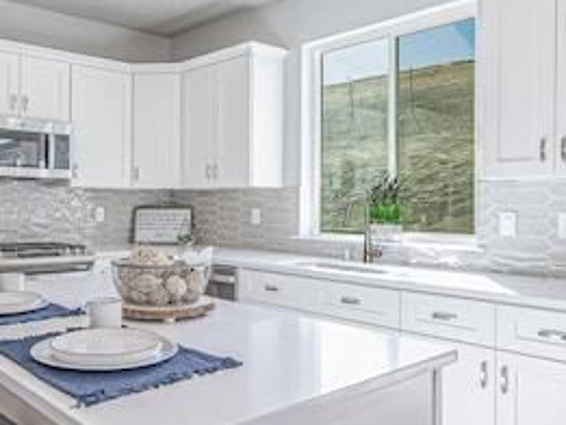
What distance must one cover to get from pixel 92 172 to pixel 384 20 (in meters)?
2.31

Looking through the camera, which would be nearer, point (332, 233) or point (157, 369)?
point (157, 369)

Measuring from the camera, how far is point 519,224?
319cm

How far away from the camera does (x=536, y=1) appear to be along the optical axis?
2802mm

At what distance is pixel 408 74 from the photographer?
378cm

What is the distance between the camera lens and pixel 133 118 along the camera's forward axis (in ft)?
14.9

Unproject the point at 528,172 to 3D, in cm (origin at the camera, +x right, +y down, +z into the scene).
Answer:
(107, -18, 287)

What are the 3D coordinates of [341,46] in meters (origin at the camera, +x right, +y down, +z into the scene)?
(0.36, -1.14, 4.13)

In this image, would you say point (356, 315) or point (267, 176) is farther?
point (267, 176)

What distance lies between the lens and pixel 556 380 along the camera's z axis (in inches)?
97.8

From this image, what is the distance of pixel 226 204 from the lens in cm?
477

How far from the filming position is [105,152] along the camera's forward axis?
4.36 metres

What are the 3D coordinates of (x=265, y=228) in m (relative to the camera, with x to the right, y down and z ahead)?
(-0.17, 0.12, 4.47)

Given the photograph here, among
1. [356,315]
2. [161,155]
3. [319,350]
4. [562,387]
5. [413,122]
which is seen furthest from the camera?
[161,155]

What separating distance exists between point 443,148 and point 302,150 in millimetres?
1015

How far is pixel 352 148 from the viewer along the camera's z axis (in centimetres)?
407

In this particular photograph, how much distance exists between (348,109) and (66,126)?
1980mm

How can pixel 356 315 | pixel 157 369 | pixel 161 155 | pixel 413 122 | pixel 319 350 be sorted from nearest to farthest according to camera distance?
1. pixel 157 369
2. pixel 319 350
3. pixel 356 315
4. pixel 413 122
5. pixel 161 155

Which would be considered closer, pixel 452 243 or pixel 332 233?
pixel 452 243

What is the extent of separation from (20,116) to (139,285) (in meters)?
2.64

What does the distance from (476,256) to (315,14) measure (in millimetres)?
1953

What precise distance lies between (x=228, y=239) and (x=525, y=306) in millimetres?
2618

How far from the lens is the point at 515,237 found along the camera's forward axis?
10.5 ft
